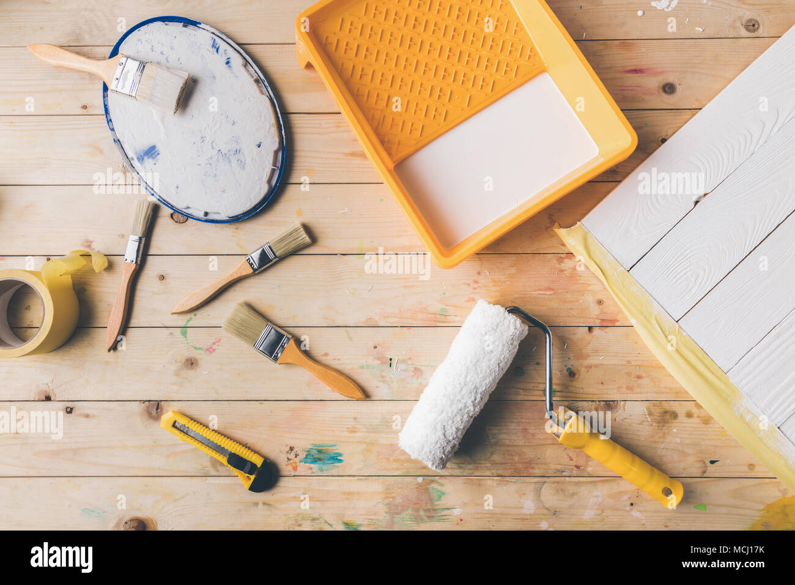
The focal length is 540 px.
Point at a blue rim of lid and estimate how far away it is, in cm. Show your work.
Pixel: (264, 84)
Opposite edges: (140, 22), (256, 213)
Size in pixels = sqrt((256 - 140)^2 + (213 - 22)^2) = 223 px
Real size: about 26.4 cm
Depth = focal length * real size / size in pixels = 540 * 26.4 / 223 = 63.9 cm
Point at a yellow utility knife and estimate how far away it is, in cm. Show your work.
Pixel: (222, 450)
Opposite edges: (163, 415), (274, 482)
Size in pixels = sqrt((274 - 163)^2 + (482 - 415)^2) = 130 px
Real size: about 15.3 cm
Depth = focal length * real size / size in pixels = 540 * 15.3 / 130 = 63.6 cm
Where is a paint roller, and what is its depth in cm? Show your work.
Pixel: (479, 383)
Opposite edges: (436, 368), (682, 488)
Size in pixels = sqrt((682 - 436)^2 + (488 - 368)^2) = 274 px
Real size: about 30.0 cm
Depth = focal length * real size / size in pixels = 540 * 30.0 / 274 = 59.1 cm
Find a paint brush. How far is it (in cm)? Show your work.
Pixel: (123, 76)
Opposite edges: (28, 47), (183, 93)
Size in pixels = sqrt((183 - 28)^2 + (93 - 47)^2) = 162 px
Real size: about 18.4 cm
Depth = focal length * real size / size in pixels = 540 * 18.4 / 162 = 61.3 cm
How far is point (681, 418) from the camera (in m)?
0.645
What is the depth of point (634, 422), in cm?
64.6
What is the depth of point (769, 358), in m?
0.624
